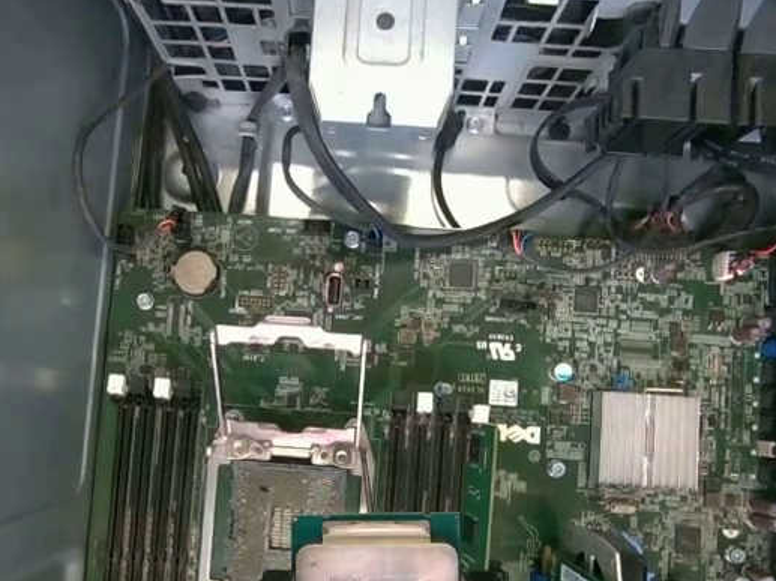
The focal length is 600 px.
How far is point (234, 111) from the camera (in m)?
0.300
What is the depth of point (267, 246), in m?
0.279
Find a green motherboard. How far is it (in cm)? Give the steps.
Position in the image: (494, 352)
Edges: (99, 430), (756, 454)
Apparent span = sqrt((756 - 99)^2 + (454 - 430)^2) = 657 px
Real span ≈ 30.1 cm
Distance from the camera = focal length * real span / apparent span = 600 * 30.1 / 657 = 27.5 cm
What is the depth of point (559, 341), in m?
0.273
